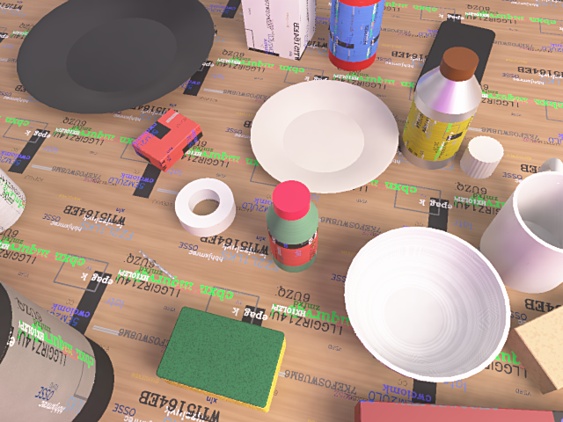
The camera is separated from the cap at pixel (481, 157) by 44.6 centimetres.
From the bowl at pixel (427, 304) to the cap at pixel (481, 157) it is 16.3 centimetres.
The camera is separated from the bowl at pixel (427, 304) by 39.6 centimetres.
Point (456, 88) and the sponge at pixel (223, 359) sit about 30.6 centimetres from each other.
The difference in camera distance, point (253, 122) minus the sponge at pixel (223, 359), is 15.0 centimetres.
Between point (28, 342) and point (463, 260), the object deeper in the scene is point (463, 260).
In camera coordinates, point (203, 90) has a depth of 55.4 centimetres.
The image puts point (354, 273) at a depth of 37.6 centimetres.
